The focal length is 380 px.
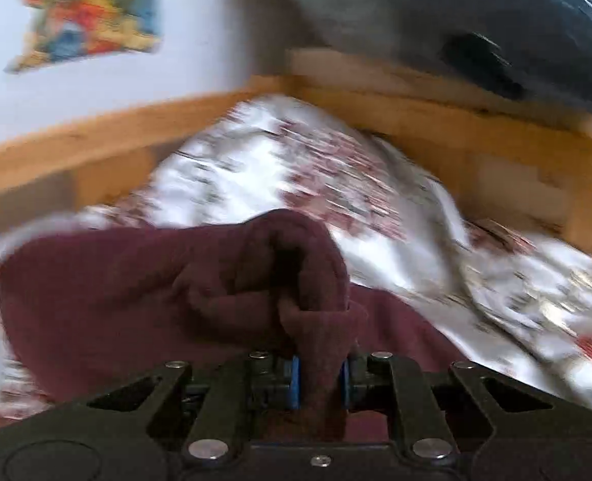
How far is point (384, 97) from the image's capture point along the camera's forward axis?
502 mm

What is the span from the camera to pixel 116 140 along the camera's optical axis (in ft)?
1.501

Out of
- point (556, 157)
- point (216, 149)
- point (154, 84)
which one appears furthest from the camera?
point (154, 84)

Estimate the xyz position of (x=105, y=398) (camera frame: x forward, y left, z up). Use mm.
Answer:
(77, 45, -36)

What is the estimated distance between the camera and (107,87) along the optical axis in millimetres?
481

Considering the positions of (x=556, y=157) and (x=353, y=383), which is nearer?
(x=353, y=383)

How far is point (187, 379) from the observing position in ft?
0.300

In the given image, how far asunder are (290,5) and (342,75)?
220 mm

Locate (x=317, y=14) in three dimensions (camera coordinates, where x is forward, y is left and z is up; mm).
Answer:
(477, -26, 322)

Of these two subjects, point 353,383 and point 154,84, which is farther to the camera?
point 154,84

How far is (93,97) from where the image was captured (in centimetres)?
47.3

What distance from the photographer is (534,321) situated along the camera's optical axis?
28.2 cm

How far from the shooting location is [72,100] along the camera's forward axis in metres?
0.451

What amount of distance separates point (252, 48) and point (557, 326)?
62.9 centimetres

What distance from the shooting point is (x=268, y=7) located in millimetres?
610

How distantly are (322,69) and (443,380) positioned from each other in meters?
0.591

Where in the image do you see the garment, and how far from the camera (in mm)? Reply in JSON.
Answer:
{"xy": [265, 282], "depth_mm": 148}

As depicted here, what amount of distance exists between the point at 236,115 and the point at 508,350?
1.366 ft
